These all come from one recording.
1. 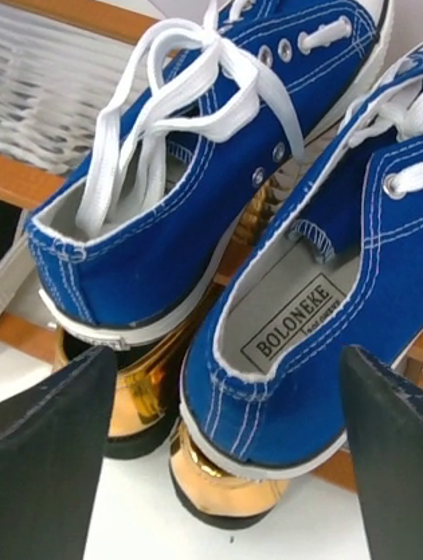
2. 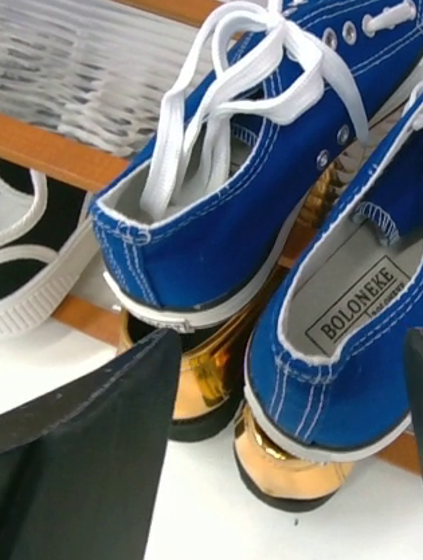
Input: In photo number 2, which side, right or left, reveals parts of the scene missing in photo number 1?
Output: Left.
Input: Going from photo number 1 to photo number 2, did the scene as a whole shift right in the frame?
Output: Yes.
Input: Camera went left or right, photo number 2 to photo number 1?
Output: Right.
